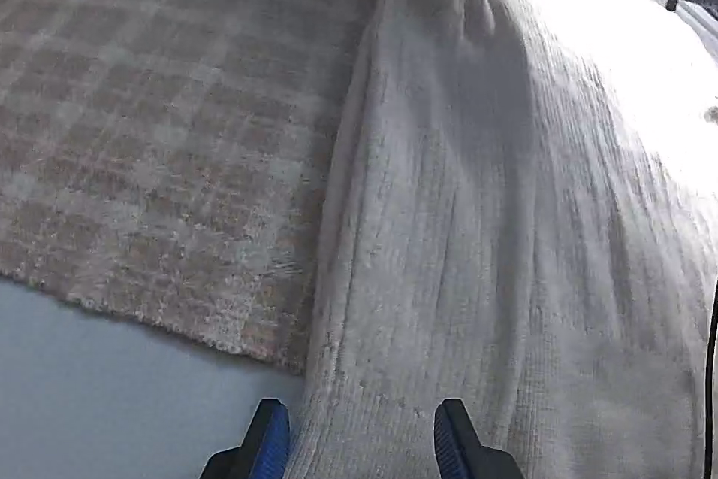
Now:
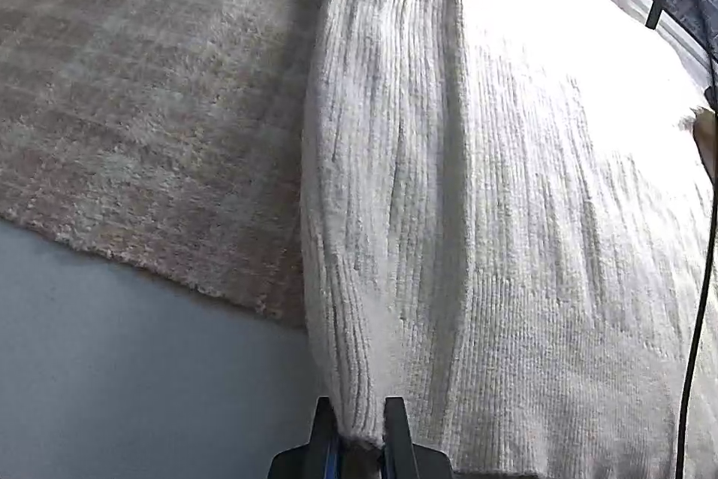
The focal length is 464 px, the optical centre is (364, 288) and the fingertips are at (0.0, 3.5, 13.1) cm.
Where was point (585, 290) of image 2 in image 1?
[614, 313]
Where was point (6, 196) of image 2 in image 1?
[13, 255]
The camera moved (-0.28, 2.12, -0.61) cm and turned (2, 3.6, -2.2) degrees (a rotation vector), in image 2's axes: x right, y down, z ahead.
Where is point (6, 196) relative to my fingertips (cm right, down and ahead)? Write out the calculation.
Match in image 1: (13, 255)
Lens distortion: too large to triangulate
Depth ≈ 13.3 cm
Right of the camera ≈ -13.5 cm
Down from the camera ≈ -3.4 cm
Offset = (right, down, depth) - fingertips = (-13.5, -3.4, 13.3) - (0.0, 3.5, 13.1) = (-13.5, -6.9, 0.2) cm
Between the fingers? no
